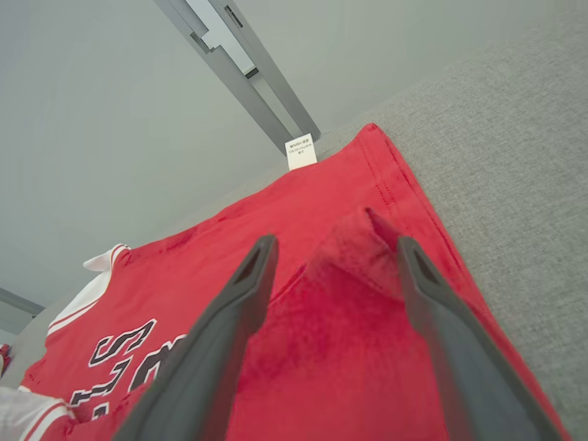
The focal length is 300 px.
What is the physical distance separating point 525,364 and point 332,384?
0.246 feet

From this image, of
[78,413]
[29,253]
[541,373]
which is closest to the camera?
[541,373]

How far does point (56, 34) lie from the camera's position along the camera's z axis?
1.678 feet

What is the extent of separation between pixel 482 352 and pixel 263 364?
0.12 metres

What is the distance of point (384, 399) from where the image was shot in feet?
0.37

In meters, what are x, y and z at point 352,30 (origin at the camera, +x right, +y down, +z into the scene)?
(0.097, -0.315, 0.486)

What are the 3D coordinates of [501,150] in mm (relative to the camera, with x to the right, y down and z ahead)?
(116, -39, 156)

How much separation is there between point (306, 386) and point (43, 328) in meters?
0.47

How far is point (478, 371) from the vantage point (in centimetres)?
5.8

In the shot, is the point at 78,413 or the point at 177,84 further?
the point at 177,84

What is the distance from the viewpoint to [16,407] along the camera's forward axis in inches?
8.55

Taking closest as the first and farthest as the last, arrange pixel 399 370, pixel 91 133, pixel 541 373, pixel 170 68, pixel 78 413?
pixel 541 373 → pixel 399 370 → pixel 78 413 → pixel 170 68 → pixel 91 133

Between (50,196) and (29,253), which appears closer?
(50,196)

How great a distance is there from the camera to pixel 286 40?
1.650 feet

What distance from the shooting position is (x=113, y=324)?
0.28 meters

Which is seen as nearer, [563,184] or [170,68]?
[563,184]

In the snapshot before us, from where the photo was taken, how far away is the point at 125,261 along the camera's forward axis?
0.31m

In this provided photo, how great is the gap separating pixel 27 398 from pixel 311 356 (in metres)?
0.22

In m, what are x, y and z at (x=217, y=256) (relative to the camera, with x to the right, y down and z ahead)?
(-0.062, 0.030, 0.254)

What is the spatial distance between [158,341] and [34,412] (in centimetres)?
9.4

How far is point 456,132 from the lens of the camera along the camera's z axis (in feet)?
0.61

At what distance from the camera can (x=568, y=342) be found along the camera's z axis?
9.1 cm

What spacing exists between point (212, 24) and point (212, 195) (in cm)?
34.9
